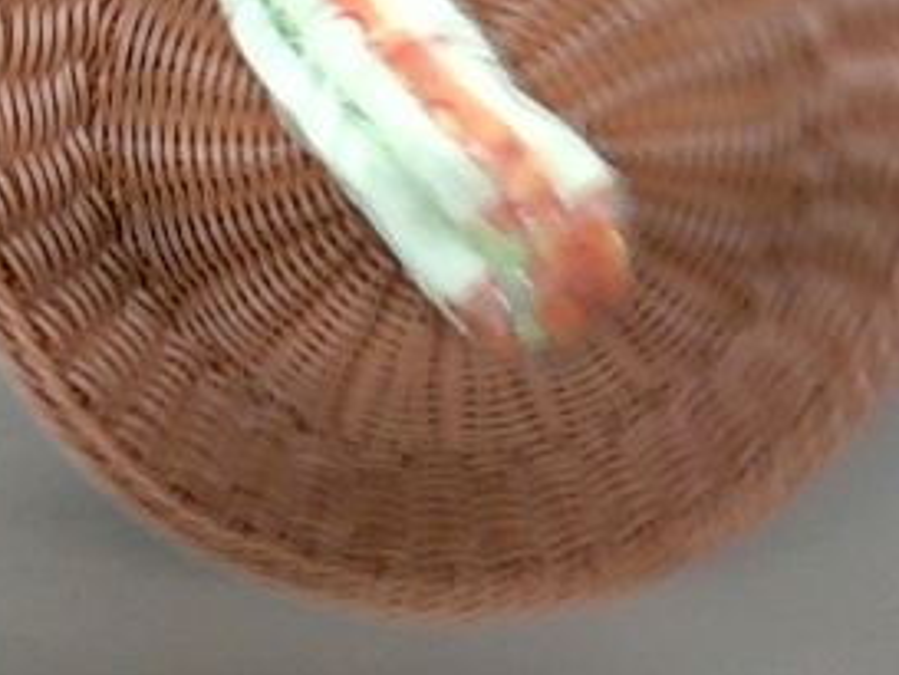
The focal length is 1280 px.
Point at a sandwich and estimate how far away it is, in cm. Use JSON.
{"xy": [419, 116], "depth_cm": 29.9}
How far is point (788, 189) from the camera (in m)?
0.390
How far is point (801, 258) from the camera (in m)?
0.388
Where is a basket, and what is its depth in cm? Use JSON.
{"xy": [762, 423], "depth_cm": 38.8}
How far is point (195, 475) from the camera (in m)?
0.391
